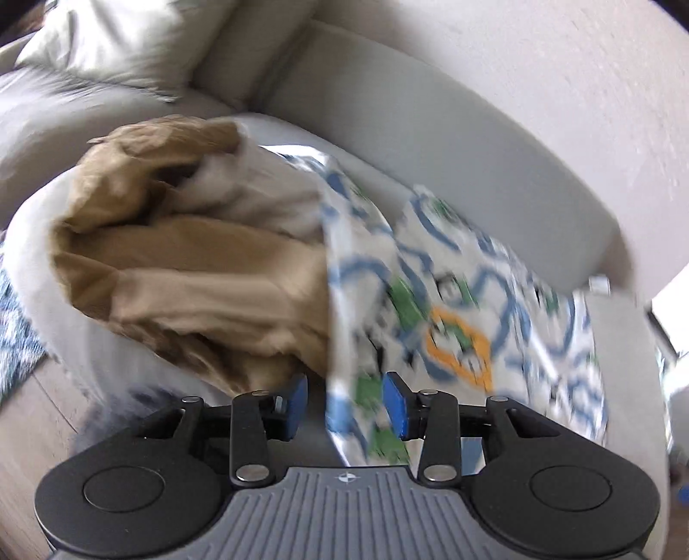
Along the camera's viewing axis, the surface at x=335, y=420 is 0.189 m out.
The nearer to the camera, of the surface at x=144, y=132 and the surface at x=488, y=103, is the surface at x=144, y=132.
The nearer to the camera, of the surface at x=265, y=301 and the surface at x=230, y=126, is the surface at x=265, y=301.
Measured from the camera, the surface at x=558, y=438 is 0.064 m away.
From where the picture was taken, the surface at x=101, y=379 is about 0.178 m away.
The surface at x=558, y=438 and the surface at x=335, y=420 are 0.145 m apart.
